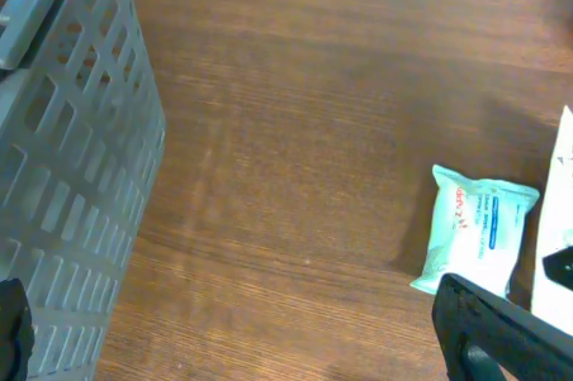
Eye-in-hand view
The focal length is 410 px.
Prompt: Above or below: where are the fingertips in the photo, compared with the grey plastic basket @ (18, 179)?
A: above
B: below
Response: B

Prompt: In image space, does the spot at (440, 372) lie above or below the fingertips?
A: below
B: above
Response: A

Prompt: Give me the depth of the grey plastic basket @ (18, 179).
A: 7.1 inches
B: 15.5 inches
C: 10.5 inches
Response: A

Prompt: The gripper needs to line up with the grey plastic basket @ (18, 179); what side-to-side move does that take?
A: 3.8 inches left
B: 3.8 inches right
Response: A

